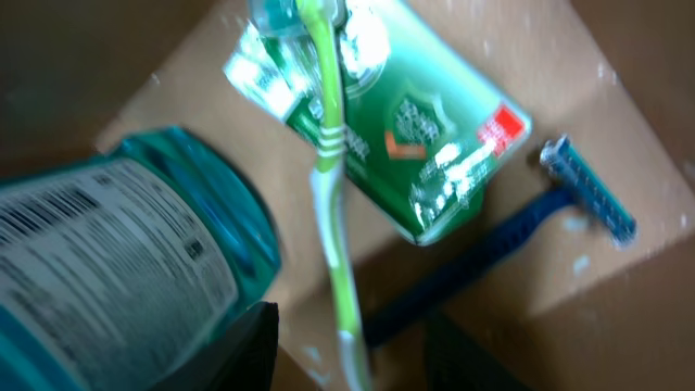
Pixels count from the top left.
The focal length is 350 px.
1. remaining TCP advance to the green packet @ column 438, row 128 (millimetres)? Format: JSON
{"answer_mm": 34}
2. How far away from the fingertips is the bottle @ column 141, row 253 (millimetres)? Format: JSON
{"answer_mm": 55}
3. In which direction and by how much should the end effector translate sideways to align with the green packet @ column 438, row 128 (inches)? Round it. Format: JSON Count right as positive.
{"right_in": 1}
